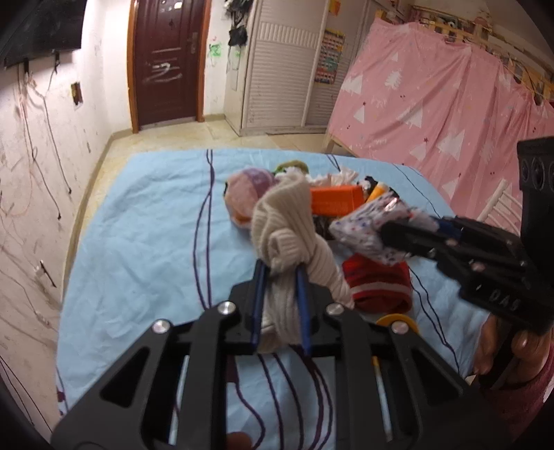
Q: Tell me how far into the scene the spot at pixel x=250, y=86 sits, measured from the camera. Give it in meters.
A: 1.8
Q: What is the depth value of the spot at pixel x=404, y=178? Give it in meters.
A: 0.4
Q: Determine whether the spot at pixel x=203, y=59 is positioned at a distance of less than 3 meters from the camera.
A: Yes.
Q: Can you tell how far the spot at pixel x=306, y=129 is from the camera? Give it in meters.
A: 2.4
